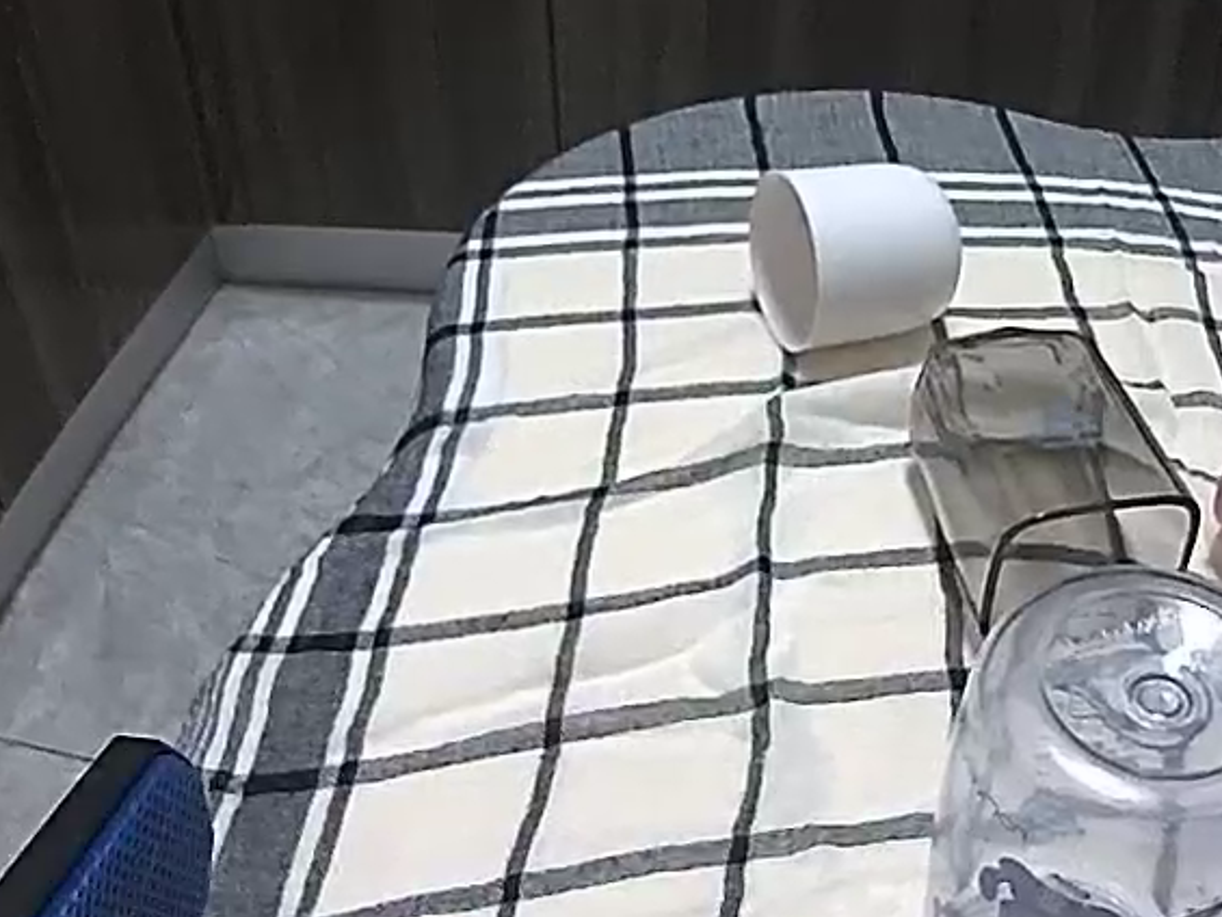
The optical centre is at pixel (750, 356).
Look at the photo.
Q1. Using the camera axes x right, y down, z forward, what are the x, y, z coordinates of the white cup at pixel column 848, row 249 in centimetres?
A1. 3.8, -4.4, 47.6

